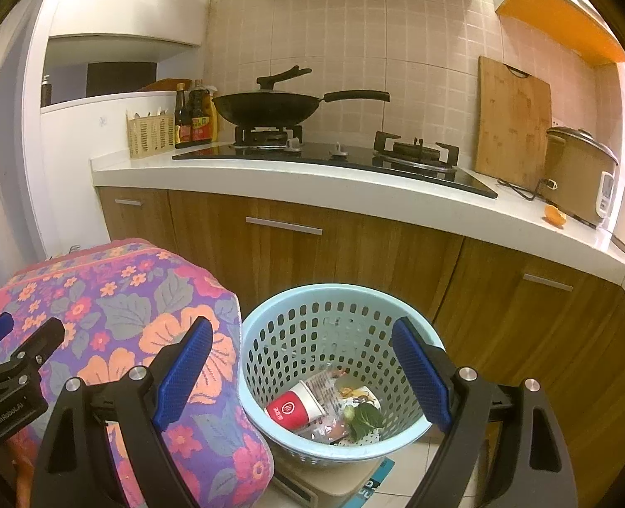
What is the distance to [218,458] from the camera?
0.445ft

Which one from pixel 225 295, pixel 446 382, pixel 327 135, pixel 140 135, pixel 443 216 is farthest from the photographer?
pixel 327 135

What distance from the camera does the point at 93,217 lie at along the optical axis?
24.15 inches

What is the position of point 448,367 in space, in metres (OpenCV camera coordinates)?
(0.047, 0.039, 0.073)

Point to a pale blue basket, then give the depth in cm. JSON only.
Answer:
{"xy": [264, 318], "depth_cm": 34.7}

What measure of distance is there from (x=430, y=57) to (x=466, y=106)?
0.704 feet

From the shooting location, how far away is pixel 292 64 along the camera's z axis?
794 mm

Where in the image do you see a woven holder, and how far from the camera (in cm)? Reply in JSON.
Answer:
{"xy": [150, 135], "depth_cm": 68.6}

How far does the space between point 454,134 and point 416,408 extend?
862 millimetres

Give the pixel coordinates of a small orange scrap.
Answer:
[555,215]

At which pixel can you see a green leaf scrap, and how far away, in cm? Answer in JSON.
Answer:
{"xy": [364, 417], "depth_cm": 34.1}

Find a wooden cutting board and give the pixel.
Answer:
(511, 123)

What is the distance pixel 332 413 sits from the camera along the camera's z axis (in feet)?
1.104

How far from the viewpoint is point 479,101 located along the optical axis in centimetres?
63.9

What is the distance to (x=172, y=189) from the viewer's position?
0.482 m

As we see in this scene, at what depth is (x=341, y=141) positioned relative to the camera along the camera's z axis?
0.890 m

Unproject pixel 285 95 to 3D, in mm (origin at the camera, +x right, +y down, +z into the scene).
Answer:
(-63, -386, 534)

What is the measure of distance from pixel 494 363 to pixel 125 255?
2.505ft

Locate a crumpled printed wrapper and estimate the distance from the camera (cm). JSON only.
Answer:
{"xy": [326, 382], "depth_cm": 40.5}

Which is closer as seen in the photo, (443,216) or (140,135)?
(443,216)

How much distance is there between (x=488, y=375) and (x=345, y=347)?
37.5cm

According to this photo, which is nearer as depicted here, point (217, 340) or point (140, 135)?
point (217, 340)

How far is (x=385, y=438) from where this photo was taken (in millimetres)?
290
